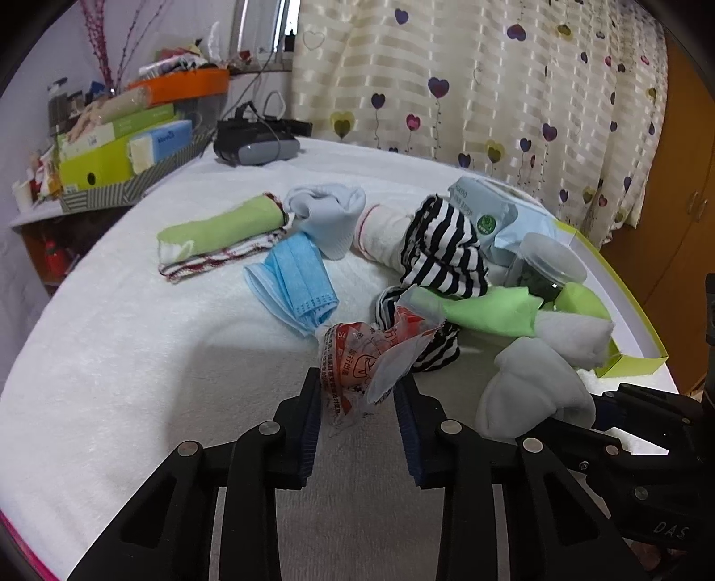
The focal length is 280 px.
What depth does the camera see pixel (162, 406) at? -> 11.5 centimetres
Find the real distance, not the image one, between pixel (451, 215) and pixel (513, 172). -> 77.4 centimetres
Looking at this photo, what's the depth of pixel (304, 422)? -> 8.1 centimetres
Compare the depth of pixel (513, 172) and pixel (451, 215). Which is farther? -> Pixel (513, 172)
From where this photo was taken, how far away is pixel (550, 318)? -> 13.3 centimetres
